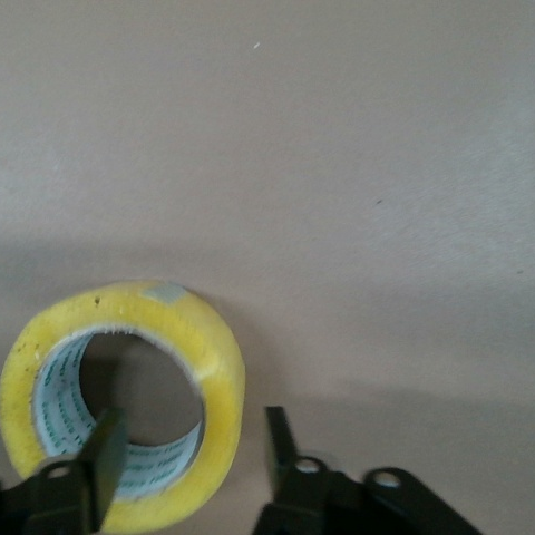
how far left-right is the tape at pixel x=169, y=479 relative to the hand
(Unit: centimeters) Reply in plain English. About 1.1cm to the left.
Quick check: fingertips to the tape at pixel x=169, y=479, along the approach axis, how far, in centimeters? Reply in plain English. 1.0cm from the fingertips.
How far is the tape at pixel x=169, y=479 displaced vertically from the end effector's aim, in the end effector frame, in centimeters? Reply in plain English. I'd say 2.9cm down.
